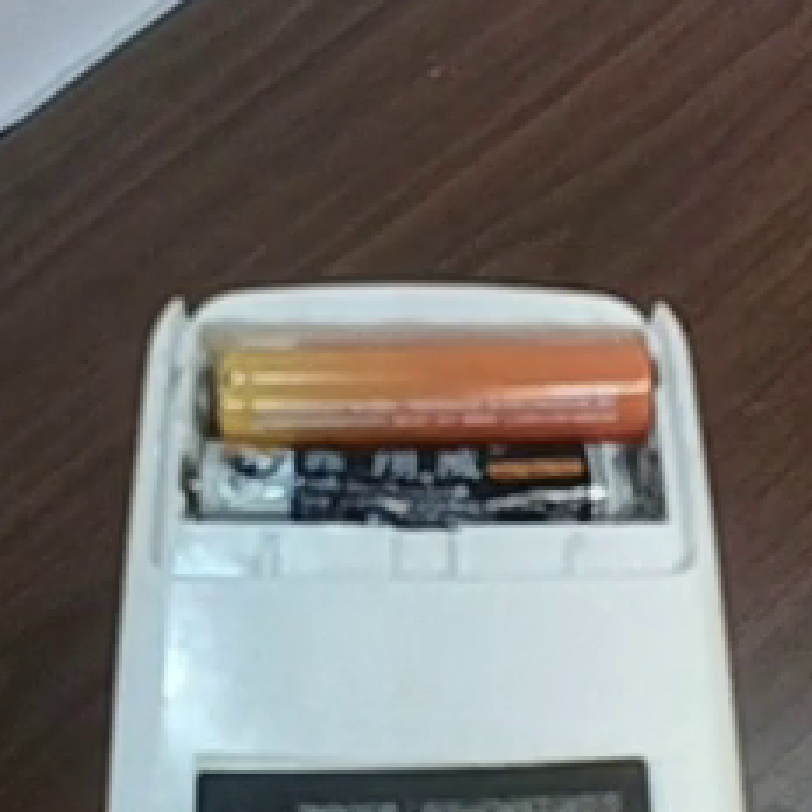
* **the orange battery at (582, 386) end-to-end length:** 43 mm
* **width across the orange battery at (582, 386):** 10 mm
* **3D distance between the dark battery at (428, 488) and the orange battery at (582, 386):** 18 mm
